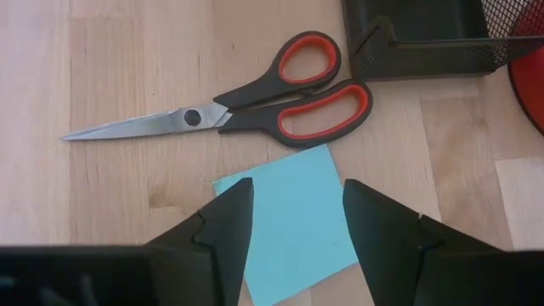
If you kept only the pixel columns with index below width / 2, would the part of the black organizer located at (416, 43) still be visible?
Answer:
No.
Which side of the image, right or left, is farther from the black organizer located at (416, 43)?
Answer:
Left.
